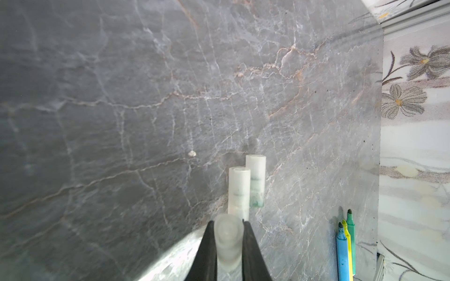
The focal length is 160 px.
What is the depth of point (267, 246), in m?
0.148
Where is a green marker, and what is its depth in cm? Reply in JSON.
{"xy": [350, 223], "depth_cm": 27.9}
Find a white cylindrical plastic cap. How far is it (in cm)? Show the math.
Location: (239, 173)
Opposite edges: (228, 193), (249, 193)
Span in pixels = 249 - 228 = 21 px
Real span ≈ 1.5 cm
Distance from the camera = focal length · real span / span in pixels = 160 · 1.5 / 21 = 11.4 cm
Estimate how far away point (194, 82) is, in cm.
9.6
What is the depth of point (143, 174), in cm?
8.1
